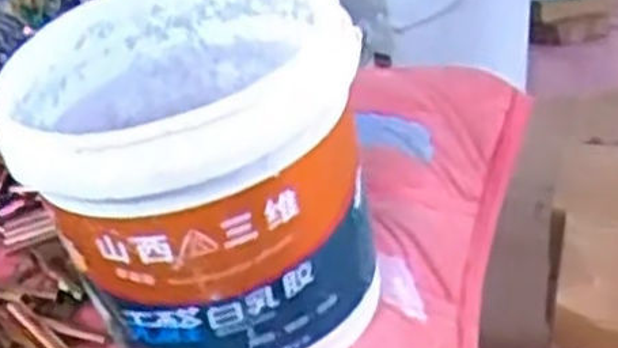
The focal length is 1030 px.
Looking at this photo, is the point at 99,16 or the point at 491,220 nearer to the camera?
the point at 99,16

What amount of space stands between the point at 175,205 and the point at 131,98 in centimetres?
21.2

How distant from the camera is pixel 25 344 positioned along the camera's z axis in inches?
26.27

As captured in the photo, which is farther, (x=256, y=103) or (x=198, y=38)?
(x=198, y=38)

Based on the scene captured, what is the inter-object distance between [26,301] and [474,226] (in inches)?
15.67

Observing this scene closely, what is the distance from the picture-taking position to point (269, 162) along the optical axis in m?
0.55

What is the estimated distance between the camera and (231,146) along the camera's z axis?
533 millimetres

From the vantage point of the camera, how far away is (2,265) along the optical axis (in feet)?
2.60

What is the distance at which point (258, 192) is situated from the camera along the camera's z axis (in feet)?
1.82

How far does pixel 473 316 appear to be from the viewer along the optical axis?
0.82 metres

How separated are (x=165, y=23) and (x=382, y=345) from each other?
0.867 feet

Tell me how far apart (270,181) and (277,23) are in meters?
0.17

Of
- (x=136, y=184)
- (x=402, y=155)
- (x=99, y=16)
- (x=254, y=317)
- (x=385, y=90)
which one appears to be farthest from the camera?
(x=385, y=90)

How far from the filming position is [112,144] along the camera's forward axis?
1.692 feet

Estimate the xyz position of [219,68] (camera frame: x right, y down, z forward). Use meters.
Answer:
(-0.064, -0.076, 0.739)

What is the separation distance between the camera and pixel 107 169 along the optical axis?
0.53 metres

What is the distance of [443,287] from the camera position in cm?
79.5

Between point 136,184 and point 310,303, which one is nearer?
point 136,184

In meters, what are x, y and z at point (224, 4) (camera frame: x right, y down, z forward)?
(-0.058, -0.117, 0.712)

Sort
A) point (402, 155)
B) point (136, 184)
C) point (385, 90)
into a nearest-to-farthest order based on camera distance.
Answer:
1. point (136, 184)
2. point (402, 155)
3. point (385, 90)

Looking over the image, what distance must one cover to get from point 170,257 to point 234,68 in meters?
0.21

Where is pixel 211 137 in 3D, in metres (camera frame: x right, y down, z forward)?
(-0.050, -0.018, 0.526)

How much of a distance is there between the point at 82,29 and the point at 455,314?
0.34 metres
